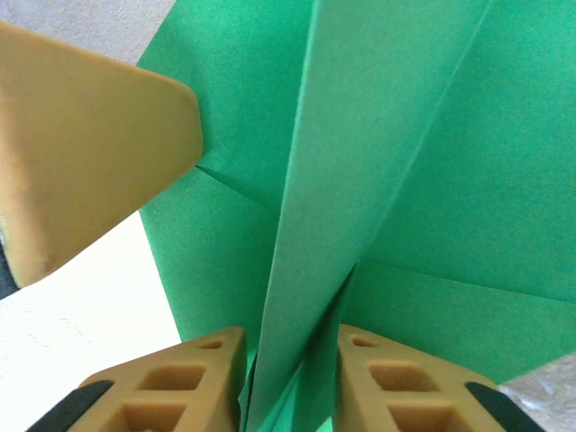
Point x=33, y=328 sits 15.8cm from the camera.
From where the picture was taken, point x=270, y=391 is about 9.2cm away.
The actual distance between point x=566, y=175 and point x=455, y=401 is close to 5.3cm.
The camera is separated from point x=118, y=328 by 13.7cm.
